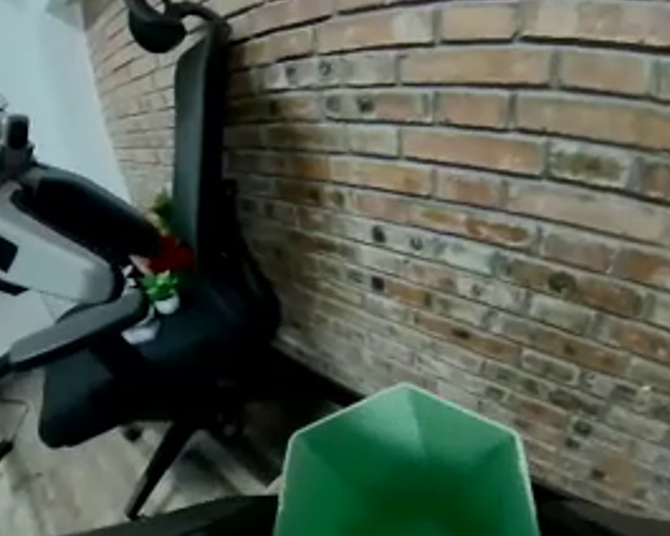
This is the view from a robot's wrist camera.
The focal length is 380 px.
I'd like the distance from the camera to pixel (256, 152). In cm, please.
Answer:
~92.1 cm
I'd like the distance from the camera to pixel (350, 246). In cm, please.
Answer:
~82.8 cm
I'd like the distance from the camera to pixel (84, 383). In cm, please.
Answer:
~73.4 cm
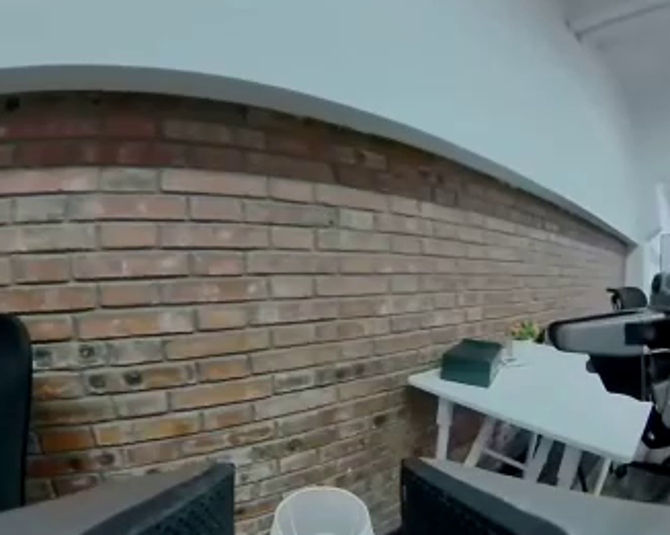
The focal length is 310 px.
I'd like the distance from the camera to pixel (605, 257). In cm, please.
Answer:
~206.2 cm
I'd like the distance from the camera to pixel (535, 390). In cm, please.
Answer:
~73.1 cm
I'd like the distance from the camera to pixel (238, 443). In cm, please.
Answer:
~65.8 cm
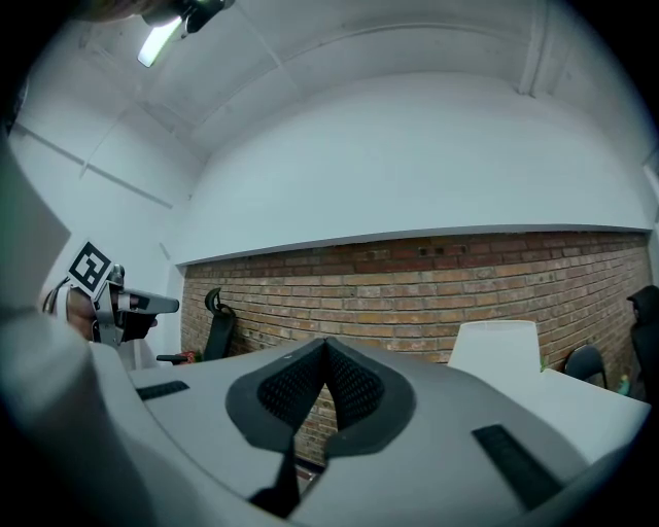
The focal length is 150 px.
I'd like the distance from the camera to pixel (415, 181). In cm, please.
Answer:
~59.7 cm
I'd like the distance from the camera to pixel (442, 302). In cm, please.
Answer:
~57.7 cm
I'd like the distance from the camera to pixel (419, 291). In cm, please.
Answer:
~62.6 cm
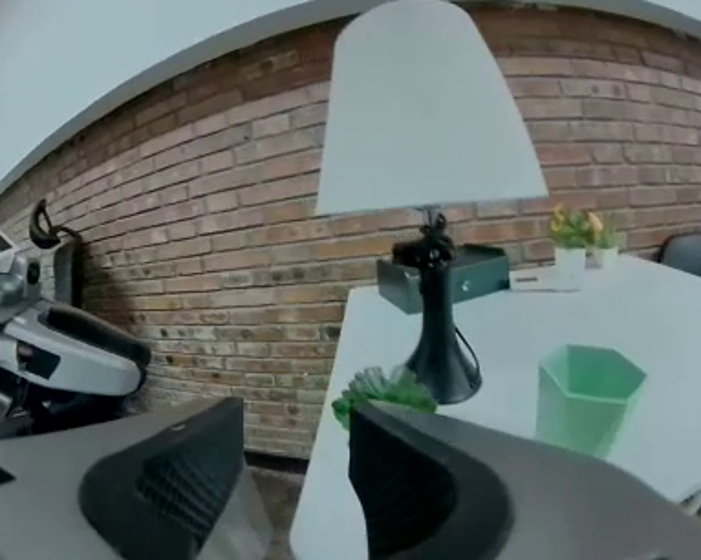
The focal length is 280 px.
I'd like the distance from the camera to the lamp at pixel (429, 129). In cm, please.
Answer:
~17.4 cm
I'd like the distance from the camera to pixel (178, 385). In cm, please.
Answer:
~94.7 cm
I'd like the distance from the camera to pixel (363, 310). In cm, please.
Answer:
~57.1 cm
